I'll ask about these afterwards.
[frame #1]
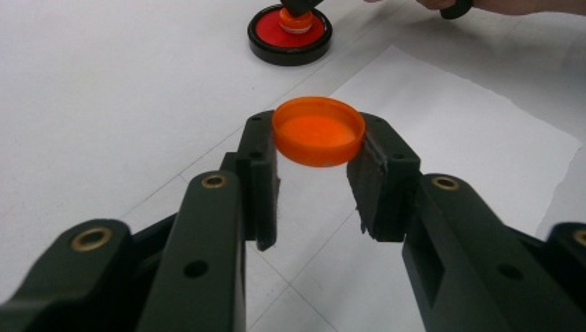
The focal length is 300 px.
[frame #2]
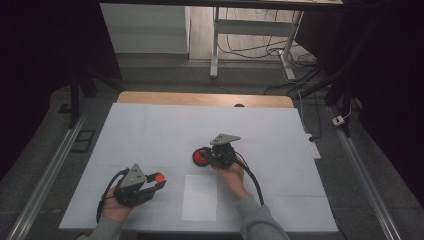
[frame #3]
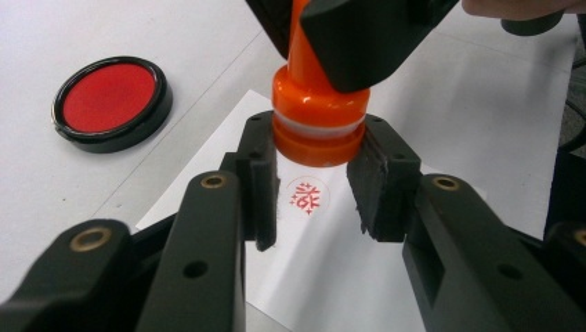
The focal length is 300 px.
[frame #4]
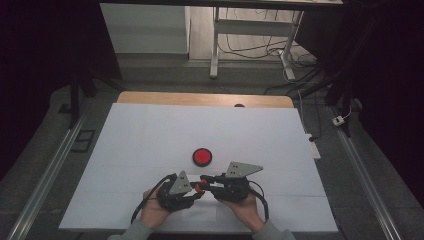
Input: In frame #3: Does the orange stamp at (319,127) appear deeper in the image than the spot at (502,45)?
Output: No.
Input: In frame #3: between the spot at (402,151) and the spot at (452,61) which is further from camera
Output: The spot at (452,61).
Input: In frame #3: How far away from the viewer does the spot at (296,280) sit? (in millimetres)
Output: 136 millimeters.
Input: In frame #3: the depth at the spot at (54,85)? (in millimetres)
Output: 207 millimeters.
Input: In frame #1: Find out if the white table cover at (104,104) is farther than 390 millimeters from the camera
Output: No.
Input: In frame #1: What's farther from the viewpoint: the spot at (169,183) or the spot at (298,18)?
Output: The spot at (298,18).
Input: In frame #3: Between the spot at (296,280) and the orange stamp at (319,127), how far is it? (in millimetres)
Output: 85 millimeters.
